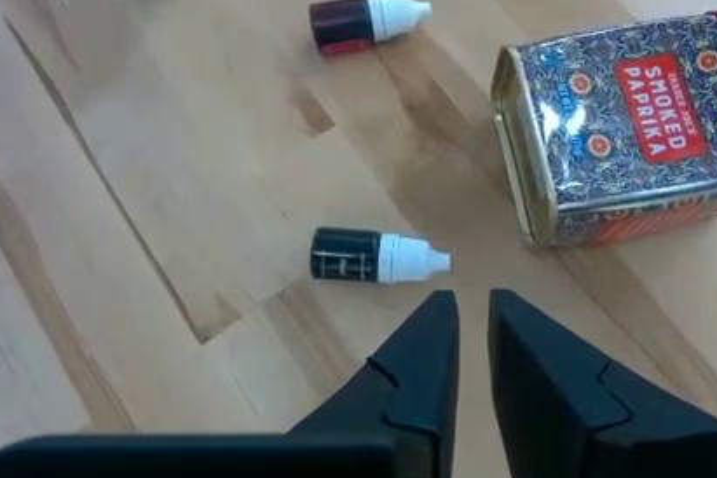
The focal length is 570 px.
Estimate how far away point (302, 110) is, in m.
0.23
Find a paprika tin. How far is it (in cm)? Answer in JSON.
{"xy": [642, 122], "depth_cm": 18.2}
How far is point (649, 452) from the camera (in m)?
0.05
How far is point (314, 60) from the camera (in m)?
0.24
